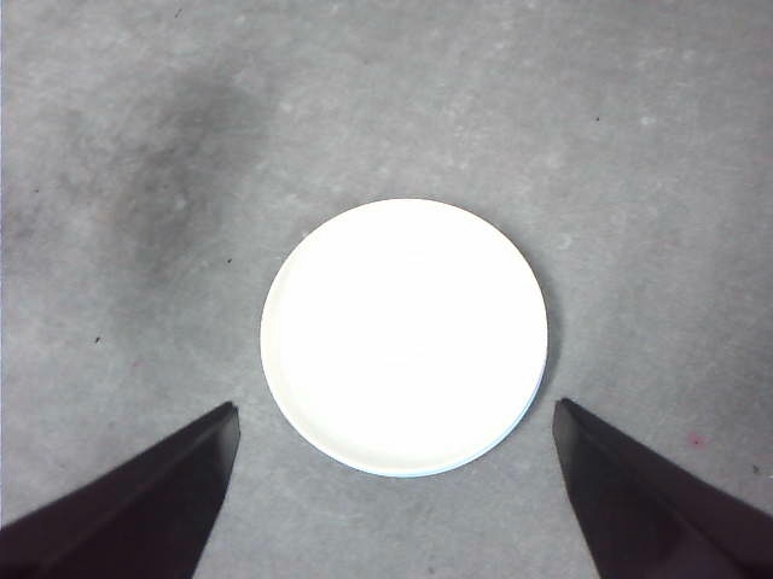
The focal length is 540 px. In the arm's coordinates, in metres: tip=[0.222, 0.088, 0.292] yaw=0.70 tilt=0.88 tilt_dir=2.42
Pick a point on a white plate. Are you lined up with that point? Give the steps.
White plate: at (404, 325)
Spot straight below the gripper: (465, 527)
Error right in the picture ~ -0.038 m
Error up in the picture ~ 0.139 m
Picture right, in the arm's axes = (cos(yaw), sin(yaw)) = (cos(0.70), sin(0.70)) = (0.765, 0.644)
Picture up, in the arm's axes = (-sin(yaw), cos(yaw)) = (-0.644, 0.765)
Move = error right * picture right + error up * picture up = -0.038 * (0.765, 0.644) + 0.139 * (-0.644, 0.765) = (-0.119, 0.082) m
Goal = tip + move = (0.222, 0.088) + (-0.119, 0.082) = (0.103, 0.170) m
Distance to move = sqrt((-0.119)**2 + 0.082**2) = 0.145 m
Lined up (within 0.02 m)? 0.145 >= 0.02, so no
